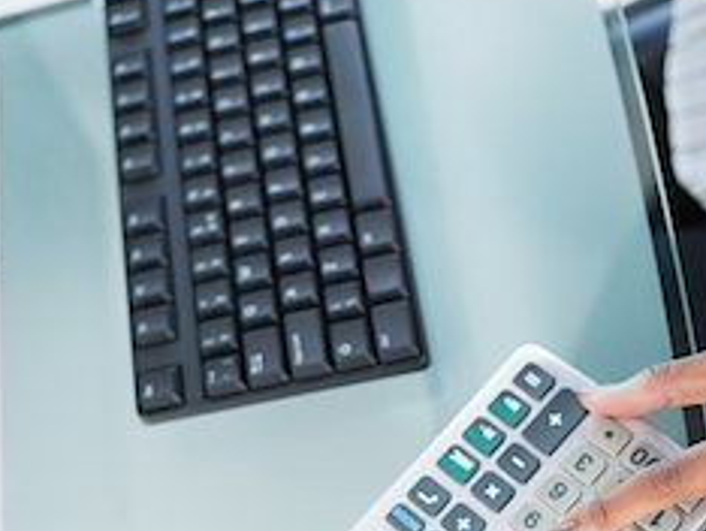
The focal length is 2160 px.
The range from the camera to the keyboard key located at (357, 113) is 1148 millimeters.
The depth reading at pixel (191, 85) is 1177 millimeters.
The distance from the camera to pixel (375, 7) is 1204 millimeters.
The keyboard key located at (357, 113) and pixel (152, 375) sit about 179 millimeters from each other.
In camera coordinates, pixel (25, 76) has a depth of 1239 millimeters.
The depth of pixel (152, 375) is 1110 millimeters.
